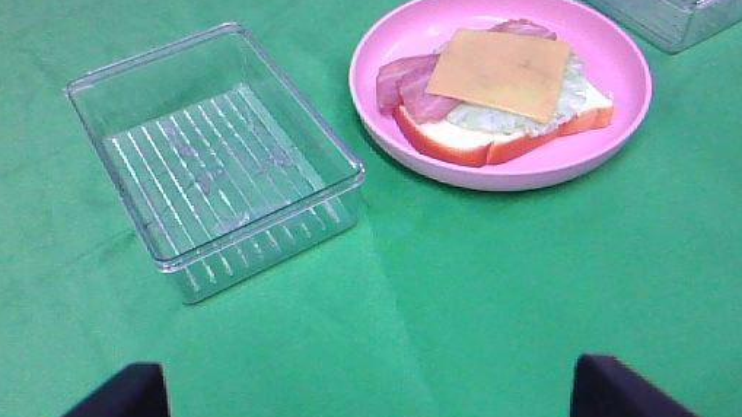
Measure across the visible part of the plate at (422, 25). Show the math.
Actual size ~ 20.8 cm
Edge pixels: (350, 88), (652, 88)
Apparent size = 652 - 350 = 302 px
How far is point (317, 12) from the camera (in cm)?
62.4
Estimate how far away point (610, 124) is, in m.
0.503
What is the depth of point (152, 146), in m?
0.522
